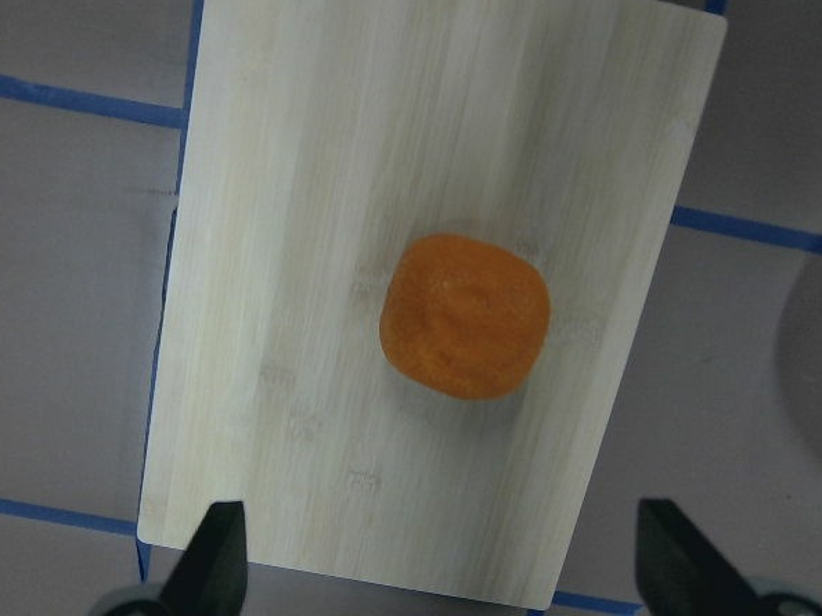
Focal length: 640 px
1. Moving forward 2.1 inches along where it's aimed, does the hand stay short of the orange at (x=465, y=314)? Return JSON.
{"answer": true}
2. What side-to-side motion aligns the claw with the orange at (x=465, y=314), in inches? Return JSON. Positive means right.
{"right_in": 0.8}
